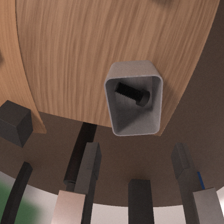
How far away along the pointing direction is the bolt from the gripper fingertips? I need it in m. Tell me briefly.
0.113 meters along the approach axis.
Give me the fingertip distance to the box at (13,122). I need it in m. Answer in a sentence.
The box at (13,122) is 0.273 meters away.
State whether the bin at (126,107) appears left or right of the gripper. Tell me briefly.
Left, as far as I can tell.
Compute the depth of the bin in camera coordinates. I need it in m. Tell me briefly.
Estimated at 0.263 meters.
